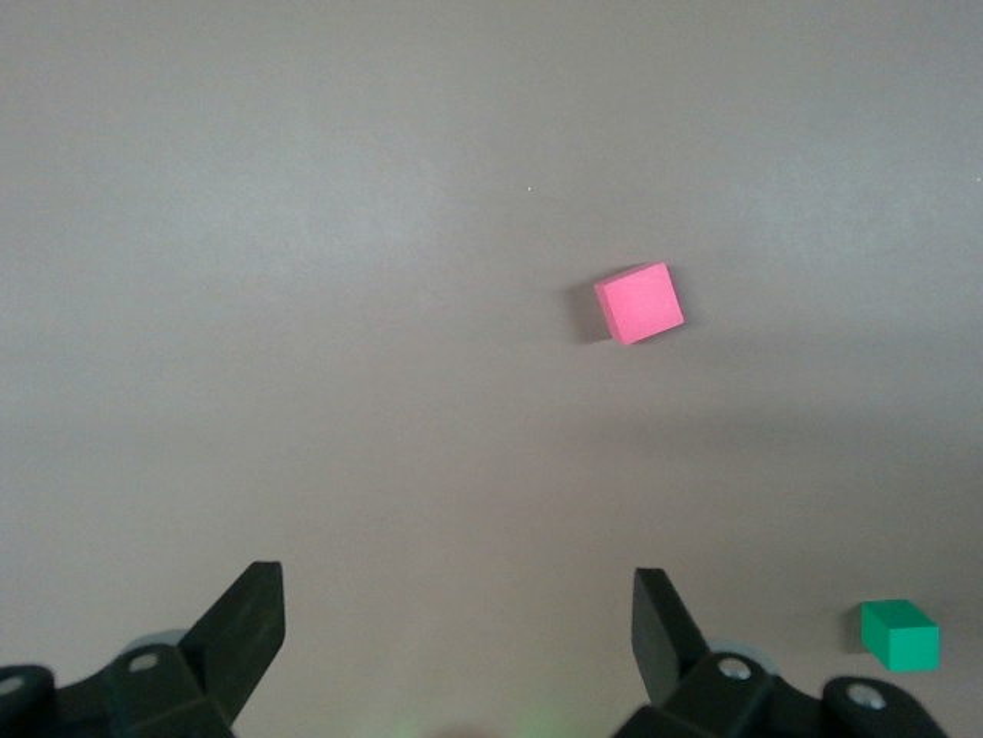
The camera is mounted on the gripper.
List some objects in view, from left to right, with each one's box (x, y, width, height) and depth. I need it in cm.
1. pink cube: [594, 263, 91, 81]; 54.3 cm
2. green cube: [862, 600, 78, 72]; 60.2 cm

